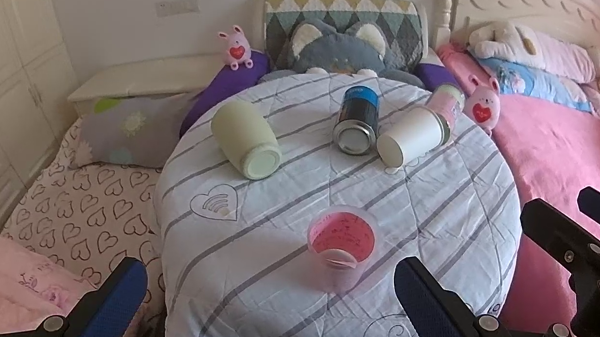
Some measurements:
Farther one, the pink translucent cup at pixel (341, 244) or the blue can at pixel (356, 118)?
The blue can.
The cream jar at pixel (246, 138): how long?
Approx. 12 cm.
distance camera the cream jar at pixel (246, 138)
Approx. 39 cm.
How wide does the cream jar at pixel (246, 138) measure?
Approx. 7 cm.
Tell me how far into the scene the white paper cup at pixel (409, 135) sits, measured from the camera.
Approx. 38 cm.
